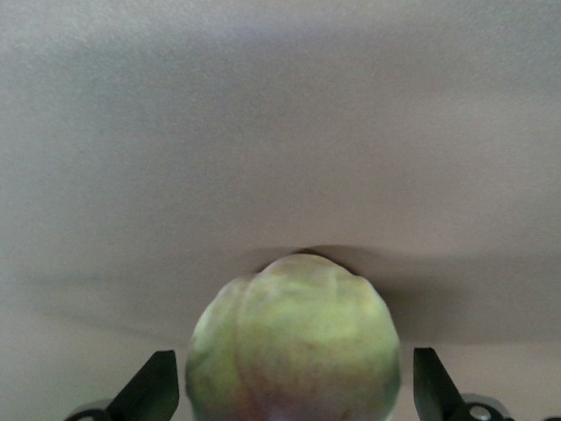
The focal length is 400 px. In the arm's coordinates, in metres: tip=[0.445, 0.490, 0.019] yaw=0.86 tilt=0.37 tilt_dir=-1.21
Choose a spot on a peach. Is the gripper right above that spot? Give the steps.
Peach: at (293, 365)
Going straight down, the gripper lands at: (306, 324)
Gap right in the image: about 0.007 m (measured parallel to the ground, though from here the point appears left of the landing spot)
Gap up in the image: about 0.027 m (measured parallel to the ground, though from here the point appears below the landing spot)
Image right, in the arm's axes = (cos(yaw), sin(yaw)) = (cos(0.86), sin(0.86)) = (0.652, 0.758)
Image up, in the arm's axes = (-sin(yaw), cos(yaw)) = (-0.758, 0.652)
Move = gap right * image right + gap up * image up = 0.007 * (0.652, 0.758) + 0.027 * (-0.758, 0.652) = (-0.016, 0.023) m
Goal = tip + move = (0.445, 0.490) + (-0.016, 0.023) = (0.429, 0.513) m
Distance to move = sqrt((-0.016)^2 + 0.023^2) = 0.028 m
Lined up (within 0.02 m)? 0.028 >= 0.02, so no
